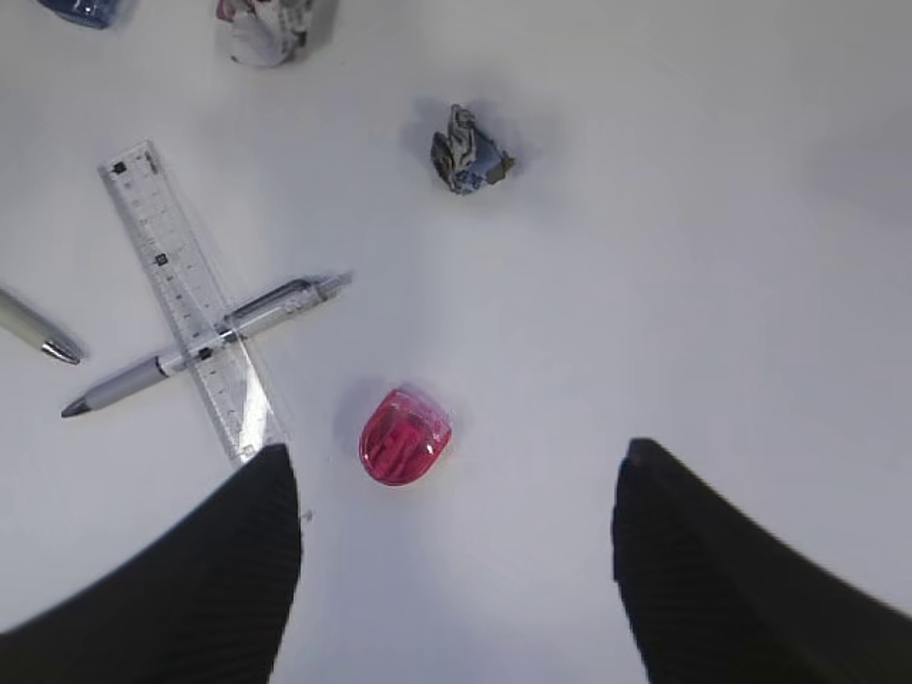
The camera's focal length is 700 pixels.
The grey pen at 295,298 is positioned to the gripper's left.
The distance separating the pink pencil sharpener at 406,433 from the fingertips is 20.9cm.
